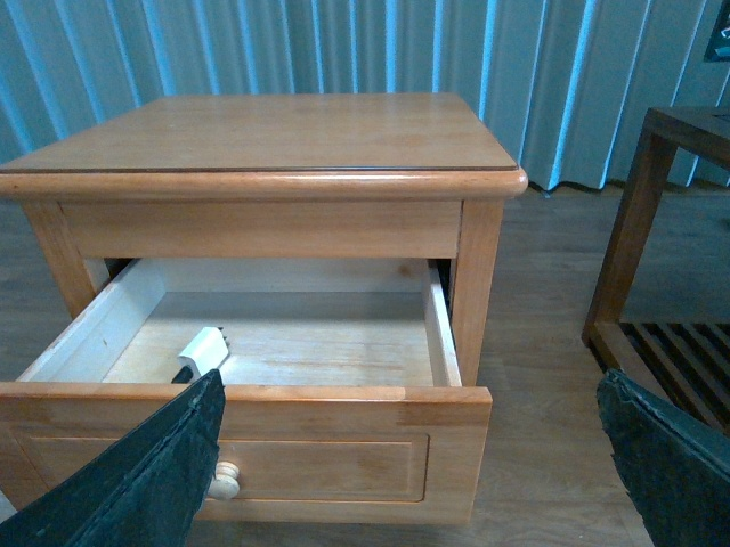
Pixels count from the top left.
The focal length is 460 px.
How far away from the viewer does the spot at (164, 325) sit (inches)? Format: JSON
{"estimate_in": 21}
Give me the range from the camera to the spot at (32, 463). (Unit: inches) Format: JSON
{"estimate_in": 13}
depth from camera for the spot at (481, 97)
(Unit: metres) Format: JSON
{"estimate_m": 1.51}
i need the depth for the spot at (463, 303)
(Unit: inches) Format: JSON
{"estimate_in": 19}
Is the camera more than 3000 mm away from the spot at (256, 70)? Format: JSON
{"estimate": false}
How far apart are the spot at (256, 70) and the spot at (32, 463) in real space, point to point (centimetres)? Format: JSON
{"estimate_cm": 142}
